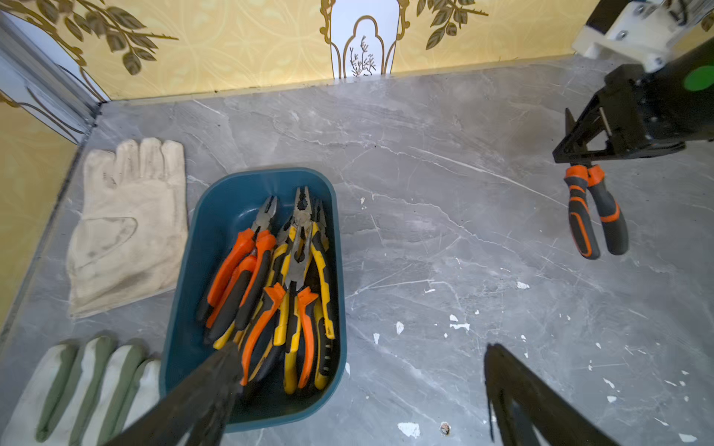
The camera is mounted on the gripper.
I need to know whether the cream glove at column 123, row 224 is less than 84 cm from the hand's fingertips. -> yes
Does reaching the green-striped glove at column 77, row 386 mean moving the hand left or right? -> left
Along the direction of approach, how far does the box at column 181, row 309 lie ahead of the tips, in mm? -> 118 mm
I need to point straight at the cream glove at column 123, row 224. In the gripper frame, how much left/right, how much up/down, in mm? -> 320 mm left and 75 mm down
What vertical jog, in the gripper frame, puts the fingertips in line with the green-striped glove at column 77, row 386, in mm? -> 179 mm down
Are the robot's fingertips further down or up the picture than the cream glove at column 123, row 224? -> down
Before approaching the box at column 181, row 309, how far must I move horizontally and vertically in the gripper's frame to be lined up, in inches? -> 6.9 in left and 3.9 in down
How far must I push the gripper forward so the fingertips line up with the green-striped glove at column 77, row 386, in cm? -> 9.5 cm
